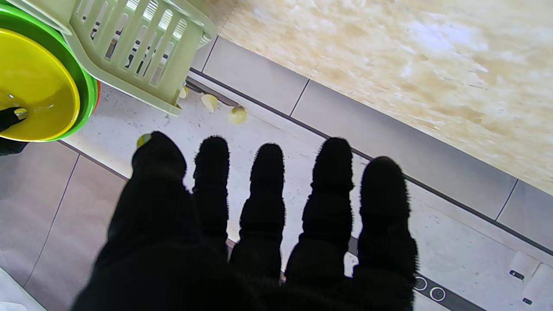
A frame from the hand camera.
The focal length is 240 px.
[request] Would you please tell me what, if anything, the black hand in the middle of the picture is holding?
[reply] It doesn't appear to be holding anything.
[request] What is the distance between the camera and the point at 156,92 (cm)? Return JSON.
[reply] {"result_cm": 32.8}
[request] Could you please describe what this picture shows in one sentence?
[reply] A black, fabric-covered robotic hand with five fingers reaches over a light surface, with a pale green slatted rack and nested yellow and green bowls at the upper left and a beige marbled surface at the upper right.
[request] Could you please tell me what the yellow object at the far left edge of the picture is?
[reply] A yellow bowl.
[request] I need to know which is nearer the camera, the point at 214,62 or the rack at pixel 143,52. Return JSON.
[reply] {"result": "rack at pixel 143,52"}
